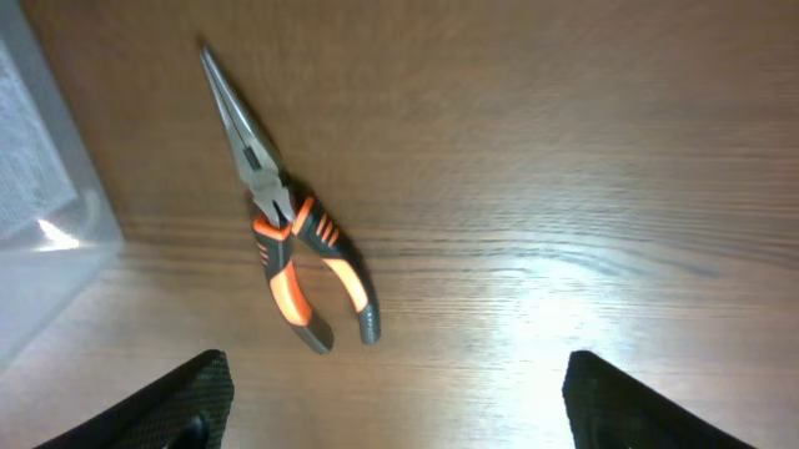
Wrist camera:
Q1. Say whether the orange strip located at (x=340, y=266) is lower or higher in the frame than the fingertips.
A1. In the frame, the orange strip located at (x=340, y=266) appears higher than the fingertips.

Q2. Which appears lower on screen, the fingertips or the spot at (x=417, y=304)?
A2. In the photo, the fingertips appear lower than the spot at (x=417, y=304).

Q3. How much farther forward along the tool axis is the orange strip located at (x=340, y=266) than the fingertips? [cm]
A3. 10.6 cm.

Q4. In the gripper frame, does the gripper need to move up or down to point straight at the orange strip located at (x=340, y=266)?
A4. Shift down.

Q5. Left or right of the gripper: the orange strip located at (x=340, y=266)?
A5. Confirmed: left.

